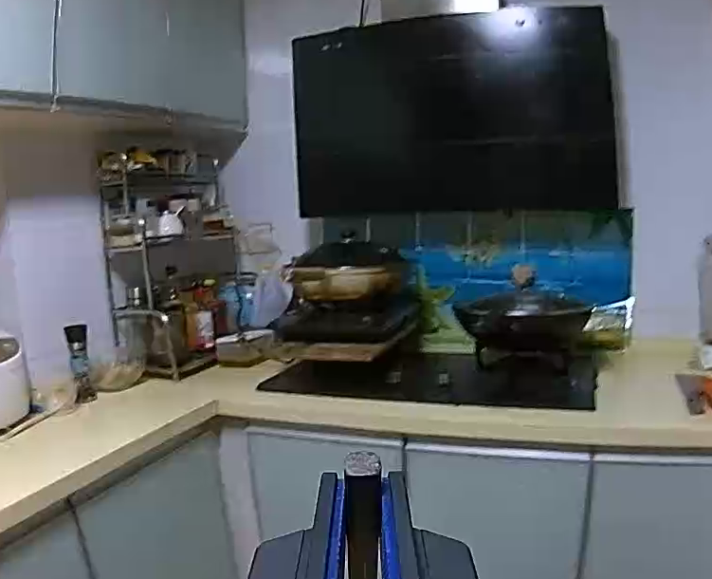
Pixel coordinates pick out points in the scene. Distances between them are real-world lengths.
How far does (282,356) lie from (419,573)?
1.534 meters

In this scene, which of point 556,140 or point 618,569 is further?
point 556,140

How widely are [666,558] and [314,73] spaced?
145.0 centimetres

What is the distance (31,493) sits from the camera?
0.775 meters

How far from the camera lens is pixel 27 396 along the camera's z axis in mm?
1109

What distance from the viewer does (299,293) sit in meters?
1.381

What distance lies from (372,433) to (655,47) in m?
1.214

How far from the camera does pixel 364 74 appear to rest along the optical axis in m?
1.484

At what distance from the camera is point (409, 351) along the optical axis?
4.987ft

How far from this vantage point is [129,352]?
1.445 metres

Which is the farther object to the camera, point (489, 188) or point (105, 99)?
point (489, 188)

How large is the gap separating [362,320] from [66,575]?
2.653 feet

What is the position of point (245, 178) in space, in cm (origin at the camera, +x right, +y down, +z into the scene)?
(-34.7, -35.1, 179.8)

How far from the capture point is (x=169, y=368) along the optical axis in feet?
4.660

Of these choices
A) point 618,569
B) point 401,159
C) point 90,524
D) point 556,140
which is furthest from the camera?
point 401,159

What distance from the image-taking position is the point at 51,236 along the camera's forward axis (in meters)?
1.287

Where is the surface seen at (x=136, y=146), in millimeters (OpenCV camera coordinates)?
(-588, -395, 1473)

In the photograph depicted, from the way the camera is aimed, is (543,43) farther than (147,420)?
Yes

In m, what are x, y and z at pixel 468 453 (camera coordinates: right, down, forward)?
(0.213, 0.306, 1.056)

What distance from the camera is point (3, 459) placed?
910 millimetres

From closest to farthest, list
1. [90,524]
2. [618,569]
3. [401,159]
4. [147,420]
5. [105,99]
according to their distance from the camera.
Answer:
[90,524] < [618,569] < [147,420] < [105,99] < [401,159]

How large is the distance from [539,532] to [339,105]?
1154mm

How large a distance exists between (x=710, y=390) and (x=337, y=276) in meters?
0.836
